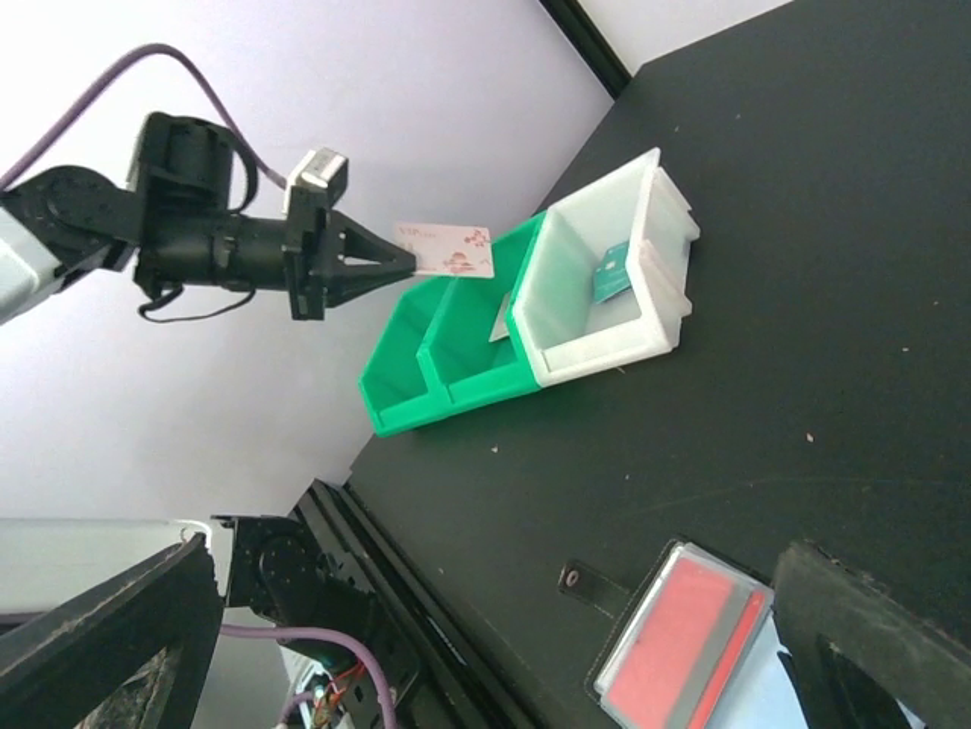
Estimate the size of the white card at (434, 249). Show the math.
Actual size: about 7.7 cm
Endpoints: (403, 248), (491, 252)
Apparent size = sqrt((491 - 403)^2 + (252 - 248)^2) = 88 px
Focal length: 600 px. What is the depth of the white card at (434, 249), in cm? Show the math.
Distance from the camera = focal length * actual size / apparent size = 600 * 7.7 / 88 = 52.5 cm
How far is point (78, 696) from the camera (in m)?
0.06
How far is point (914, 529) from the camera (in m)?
0.27
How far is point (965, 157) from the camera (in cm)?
36.4
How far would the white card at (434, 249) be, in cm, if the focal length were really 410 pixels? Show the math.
Distance from the camera = focal length * actual size / apparent size = 410 * 7.7 / 88 = 35.9 cm
